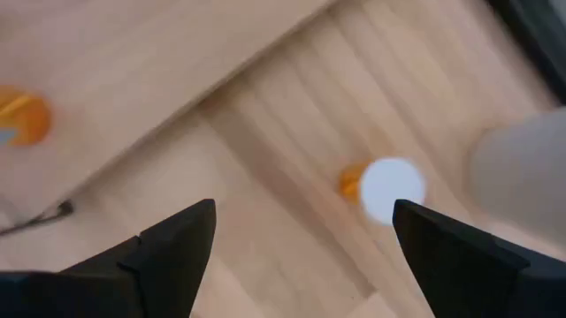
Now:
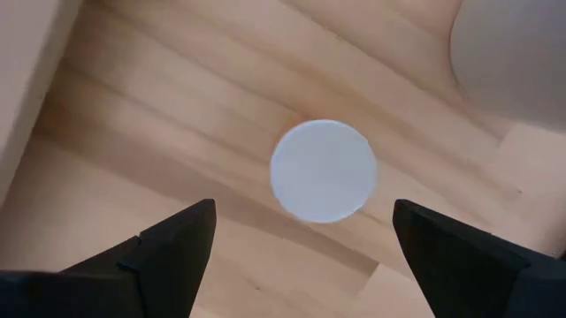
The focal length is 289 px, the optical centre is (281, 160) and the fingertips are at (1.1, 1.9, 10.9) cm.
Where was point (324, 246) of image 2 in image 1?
[341, 257]
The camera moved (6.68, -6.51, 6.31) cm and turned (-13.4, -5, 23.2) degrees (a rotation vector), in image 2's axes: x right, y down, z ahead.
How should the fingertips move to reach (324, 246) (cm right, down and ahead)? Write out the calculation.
Match in image 1: (341, 257)
Lens distortion: small
Corrected for the turn = (341, 257) rotated by (13.4, 5, -23.2) degrees = (384, 154)
Disparity in y = 154 − 246 = -92 px
Pixels from centre = 154 − 160 = -6 px
Depth = (focal length × move down − pixels from centre × move ahead) ÷ disparity = (289 × (-6.51) − (-6) × 6.31) ÷ (-92) = (-1881.39 − (-37.86)) ÷ (-92) = -1843.53 ÷ (-92) = 20.0 cm
Right of the camera = (x − centre x) × depth ÷ focal length = (324 − 281) × 20.0 ÷ 289 = 3.0 cm
Down from the camera = (y − centre y) × depth ÷ focal length = (246 − 160) × 20.0 ÷ 289 = 6.0 cm
From the fingertips = (right, down, depth) − fingertips = (3.0, 6.0, 20.0) − (1.1, 1.9, 10.9) = (1.9, 4.1, 9.1) cm
Would the fingertips close on that exact spot? no
